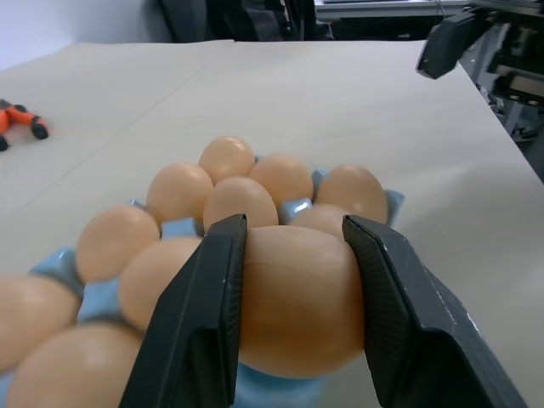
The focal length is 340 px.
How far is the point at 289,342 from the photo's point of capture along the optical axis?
0.079 m

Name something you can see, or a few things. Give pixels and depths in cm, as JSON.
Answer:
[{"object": "egg", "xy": [293, 297], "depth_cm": 8.0}]

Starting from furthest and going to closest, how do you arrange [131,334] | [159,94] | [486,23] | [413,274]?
[159,94] → [486,23] → [131,334] → [413,274]

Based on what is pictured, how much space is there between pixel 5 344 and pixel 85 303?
0.030 meters

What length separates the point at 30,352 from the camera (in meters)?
0.127

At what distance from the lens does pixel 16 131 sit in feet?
1.381

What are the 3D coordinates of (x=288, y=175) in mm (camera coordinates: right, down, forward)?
(10, -17, 195)

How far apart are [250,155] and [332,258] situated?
0.497 feet

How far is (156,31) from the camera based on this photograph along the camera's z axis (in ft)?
3.035

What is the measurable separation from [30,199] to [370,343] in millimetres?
330

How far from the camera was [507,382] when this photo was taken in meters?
0.057

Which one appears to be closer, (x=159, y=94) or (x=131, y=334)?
(x=131, y=334)

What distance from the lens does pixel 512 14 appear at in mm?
173

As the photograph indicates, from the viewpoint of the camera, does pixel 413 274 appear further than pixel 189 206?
No

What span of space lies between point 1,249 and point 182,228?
0.555ft

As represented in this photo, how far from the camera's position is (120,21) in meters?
0.832

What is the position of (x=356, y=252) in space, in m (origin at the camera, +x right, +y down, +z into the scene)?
(0.022, 0.013, 0.088)

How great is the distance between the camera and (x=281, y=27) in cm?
95.8
